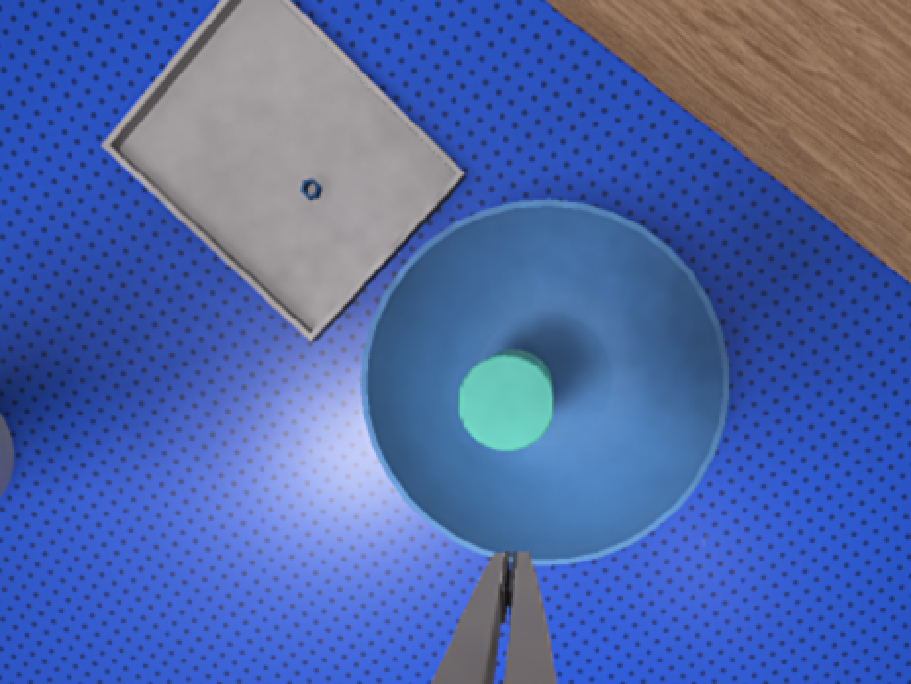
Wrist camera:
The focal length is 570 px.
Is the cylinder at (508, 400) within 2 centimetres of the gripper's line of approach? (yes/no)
no

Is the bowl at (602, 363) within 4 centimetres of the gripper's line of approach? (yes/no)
no

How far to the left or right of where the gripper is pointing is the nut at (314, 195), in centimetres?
11.8 centimetres left, approximately.

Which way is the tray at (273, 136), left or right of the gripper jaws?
That's left.

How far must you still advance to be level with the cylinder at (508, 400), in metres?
About 0.106 metres along the axis.

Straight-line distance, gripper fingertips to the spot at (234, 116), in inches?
I estimate 11.8 inches.

